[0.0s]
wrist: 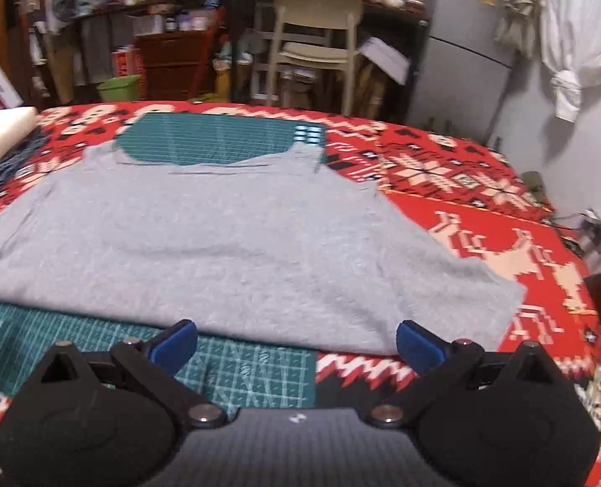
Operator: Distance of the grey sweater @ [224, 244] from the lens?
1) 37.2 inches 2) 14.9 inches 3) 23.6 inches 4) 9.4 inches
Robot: 4) 9.4 inches
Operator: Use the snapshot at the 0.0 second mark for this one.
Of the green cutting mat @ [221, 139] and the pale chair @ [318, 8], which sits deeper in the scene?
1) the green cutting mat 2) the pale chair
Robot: 2) the pale chair
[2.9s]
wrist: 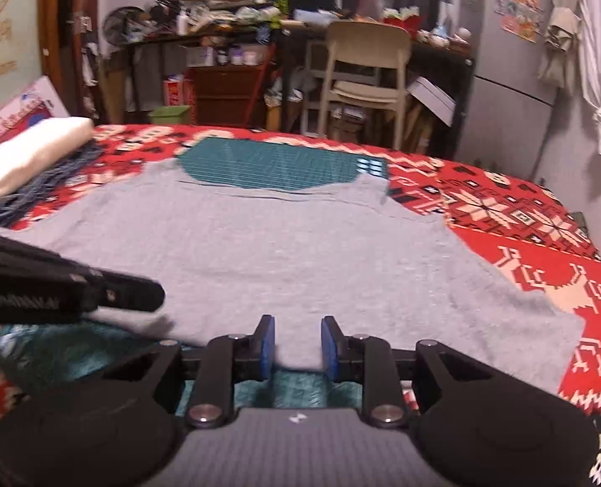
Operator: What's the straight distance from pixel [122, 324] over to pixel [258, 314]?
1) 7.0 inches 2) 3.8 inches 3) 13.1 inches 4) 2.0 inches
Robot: 2) 3.8 inches
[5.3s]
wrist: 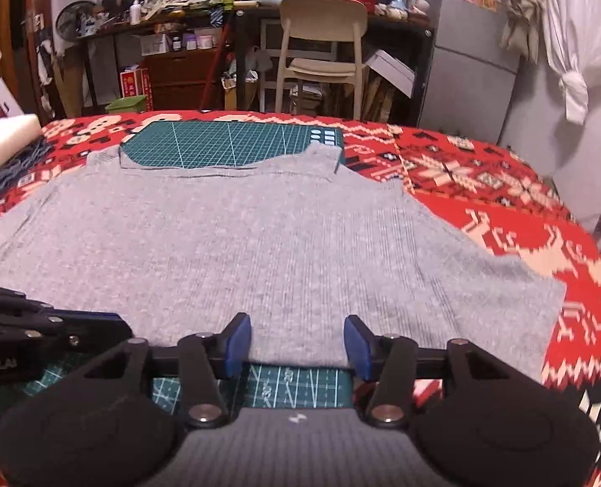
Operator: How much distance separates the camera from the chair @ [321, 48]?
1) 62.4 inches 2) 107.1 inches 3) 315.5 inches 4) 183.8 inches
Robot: 1) 62.4 inches
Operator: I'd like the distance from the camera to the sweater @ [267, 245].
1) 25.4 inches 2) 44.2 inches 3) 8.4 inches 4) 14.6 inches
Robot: 3) 8.4 inches
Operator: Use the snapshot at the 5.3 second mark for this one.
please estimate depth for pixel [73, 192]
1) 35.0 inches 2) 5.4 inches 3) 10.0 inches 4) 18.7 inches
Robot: 3) 10.0 inches
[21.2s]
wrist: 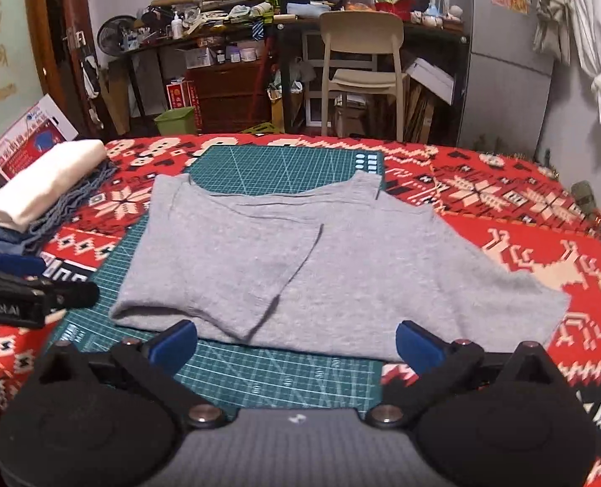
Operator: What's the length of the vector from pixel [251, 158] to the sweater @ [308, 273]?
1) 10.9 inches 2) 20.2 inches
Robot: 1) 10.9 inches
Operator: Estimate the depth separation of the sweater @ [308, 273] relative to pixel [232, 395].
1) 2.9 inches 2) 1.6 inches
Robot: 1) 2.9 inches
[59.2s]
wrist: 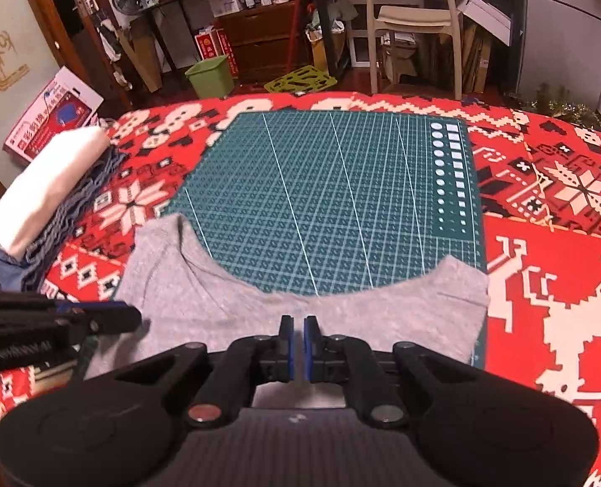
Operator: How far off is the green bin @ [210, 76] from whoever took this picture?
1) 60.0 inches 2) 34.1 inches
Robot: 1) 60.0 inches
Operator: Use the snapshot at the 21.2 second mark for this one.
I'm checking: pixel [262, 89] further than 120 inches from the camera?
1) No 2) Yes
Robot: 1) No
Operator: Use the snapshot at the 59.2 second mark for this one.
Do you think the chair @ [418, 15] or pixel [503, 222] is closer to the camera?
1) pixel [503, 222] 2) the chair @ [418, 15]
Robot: 1) pixel [503, 222]
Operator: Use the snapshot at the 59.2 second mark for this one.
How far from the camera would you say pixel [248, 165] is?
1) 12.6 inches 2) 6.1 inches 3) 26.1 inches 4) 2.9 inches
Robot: 1) 12.6 inches
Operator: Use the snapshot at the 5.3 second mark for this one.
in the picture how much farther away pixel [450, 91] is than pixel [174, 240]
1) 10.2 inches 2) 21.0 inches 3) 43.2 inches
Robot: 3) 43.2 inches
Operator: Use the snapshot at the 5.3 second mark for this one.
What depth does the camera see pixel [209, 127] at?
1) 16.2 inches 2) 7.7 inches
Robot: 1) 16.2 inches
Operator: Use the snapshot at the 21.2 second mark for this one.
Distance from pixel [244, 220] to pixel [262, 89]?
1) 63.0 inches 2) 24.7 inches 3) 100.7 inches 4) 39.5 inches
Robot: 1) 63.0 inches
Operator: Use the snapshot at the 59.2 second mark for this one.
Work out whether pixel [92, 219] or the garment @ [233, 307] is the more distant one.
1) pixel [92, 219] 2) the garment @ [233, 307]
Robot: 1) pixel [92, 219]
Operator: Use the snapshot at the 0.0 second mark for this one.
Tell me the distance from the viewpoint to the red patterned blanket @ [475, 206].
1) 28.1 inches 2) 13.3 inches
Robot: 2) 13.3 inches
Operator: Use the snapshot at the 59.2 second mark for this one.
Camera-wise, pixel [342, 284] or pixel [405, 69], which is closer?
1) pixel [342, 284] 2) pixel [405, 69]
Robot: 1) pixel [342, 284]
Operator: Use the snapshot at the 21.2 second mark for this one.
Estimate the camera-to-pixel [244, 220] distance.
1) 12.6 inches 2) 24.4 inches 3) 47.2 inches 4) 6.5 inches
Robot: 1) 12.6 inches
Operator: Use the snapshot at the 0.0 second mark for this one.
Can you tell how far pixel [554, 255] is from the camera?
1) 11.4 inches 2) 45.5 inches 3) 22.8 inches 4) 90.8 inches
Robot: 1) 11.4 inches
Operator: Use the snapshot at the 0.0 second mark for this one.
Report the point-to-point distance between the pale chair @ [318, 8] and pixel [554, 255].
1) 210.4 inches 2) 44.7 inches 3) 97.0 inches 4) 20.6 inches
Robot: 2) 44.7 inches
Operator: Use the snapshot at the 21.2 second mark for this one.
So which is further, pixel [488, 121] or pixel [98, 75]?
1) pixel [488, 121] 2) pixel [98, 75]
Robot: 2) pixel [98, 75]
